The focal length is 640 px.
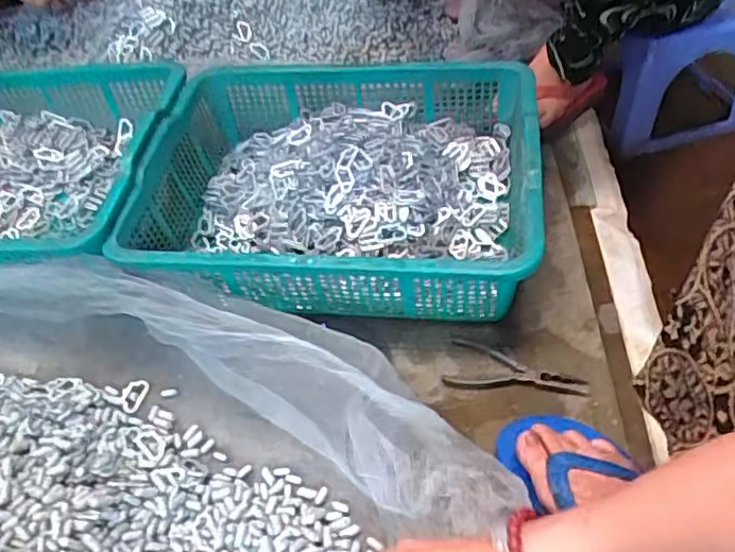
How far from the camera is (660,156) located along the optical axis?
1066 mm

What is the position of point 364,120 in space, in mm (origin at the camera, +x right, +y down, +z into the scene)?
(-4, -207, 849)

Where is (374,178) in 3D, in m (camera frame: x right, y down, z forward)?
(0.008, -0.114, 0.751)

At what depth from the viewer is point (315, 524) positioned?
1.914 ft

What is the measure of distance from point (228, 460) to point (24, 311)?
290mm

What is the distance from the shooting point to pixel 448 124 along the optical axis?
2.873 feet

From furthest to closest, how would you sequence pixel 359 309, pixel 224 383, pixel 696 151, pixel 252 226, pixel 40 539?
pixel 696 151 > pixel 252 226 > pixel 359 309 > pixel 224 383 > pixel 40 539

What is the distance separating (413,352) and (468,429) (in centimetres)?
10.4

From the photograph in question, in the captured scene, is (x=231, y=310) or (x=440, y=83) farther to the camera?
(x=440, y=83)

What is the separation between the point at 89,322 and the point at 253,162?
12.43 inches

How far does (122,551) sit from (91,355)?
249 millimetres

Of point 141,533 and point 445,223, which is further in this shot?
point 445,223

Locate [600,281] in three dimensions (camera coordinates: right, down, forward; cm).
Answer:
(27.1, 0.7, 74.2)

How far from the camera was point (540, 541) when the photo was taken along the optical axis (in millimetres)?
399

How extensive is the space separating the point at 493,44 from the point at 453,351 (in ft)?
1.907

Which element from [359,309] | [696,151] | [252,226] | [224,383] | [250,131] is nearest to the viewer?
[224,383]

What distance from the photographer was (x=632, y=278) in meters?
0.750

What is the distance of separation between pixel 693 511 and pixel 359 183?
50.0 centimetres

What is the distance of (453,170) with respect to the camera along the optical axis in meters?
0.836

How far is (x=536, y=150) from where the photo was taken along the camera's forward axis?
2.262 ft

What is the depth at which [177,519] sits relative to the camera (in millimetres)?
596

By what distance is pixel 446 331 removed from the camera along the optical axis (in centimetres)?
72.4

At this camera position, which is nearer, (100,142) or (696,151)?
(100,142)
